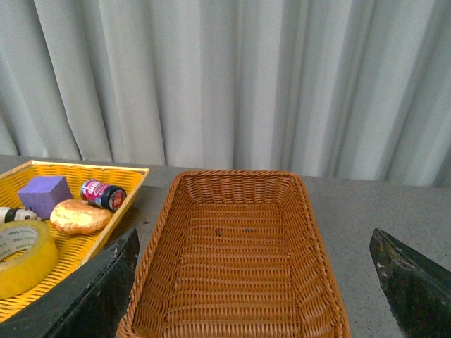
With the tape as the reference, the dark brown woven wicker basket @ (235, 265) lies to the right in the picture.
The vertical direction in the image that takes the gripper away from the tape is up.
